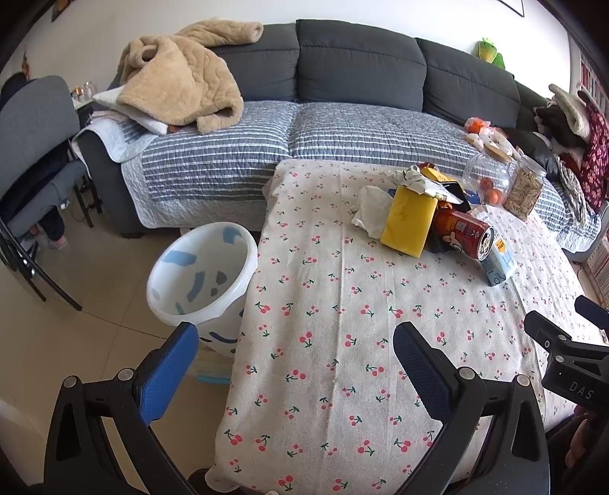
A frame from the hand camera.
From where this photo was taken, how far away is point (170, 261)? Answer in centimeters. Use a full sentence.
The range from the camera to point (170, 261) is 35.5 centimeters.
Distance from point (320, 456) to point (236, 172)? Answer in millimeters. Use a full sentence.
The Euclidean distance from point (236, 172) to point (320, 456) measures 582 millimeters.
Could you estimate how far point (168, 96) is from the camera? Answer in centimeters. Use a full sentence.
The camera is separated from point (168, 96) by 49.1 centimeters.
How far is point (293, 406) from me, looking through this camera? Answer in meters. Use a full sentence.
From where the picture was taken, point (293, 406) is about 0.180 meters away.
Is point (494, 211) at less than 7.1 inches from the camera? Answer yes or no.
no
